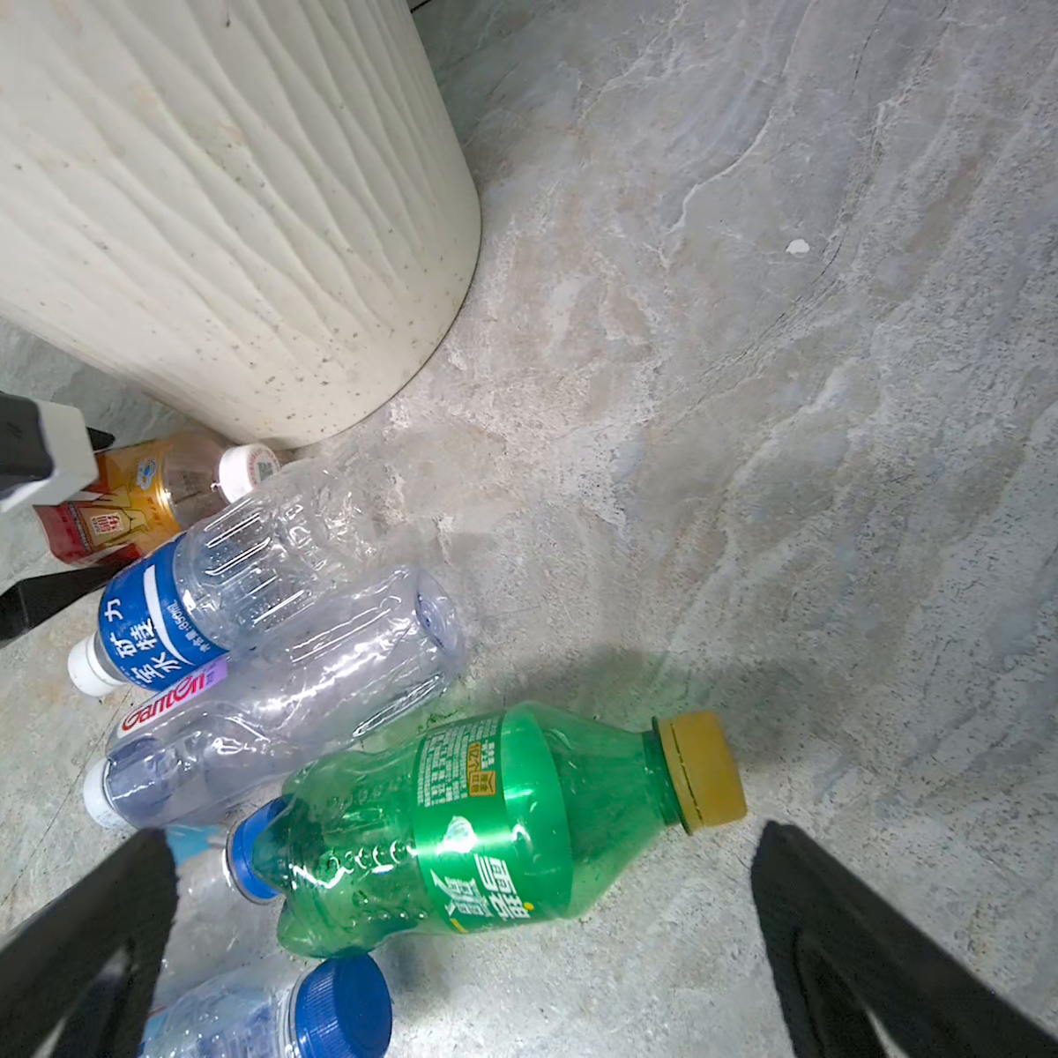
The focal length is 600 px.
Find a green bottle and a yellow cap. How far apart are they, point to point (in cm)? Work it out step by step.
Green bottle: pixel (480, 828), depth: about 17.3 cm
Yellow cap: pixel (693, 736), depth: about 17.4 cm
Gap in the image plane: about 6.6 cm
Depth gap = 17.4 - 17.3 = 0.1 cm
Distance = sqrt(gap in the image plane^2 + depth gap^2) = sqrt(6.6^2 + 0.1^2) = 6.6 cm
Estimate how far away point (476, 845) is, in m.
0.172
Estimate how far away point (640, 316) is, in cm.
27.8
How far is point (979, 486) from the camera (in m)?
0.202
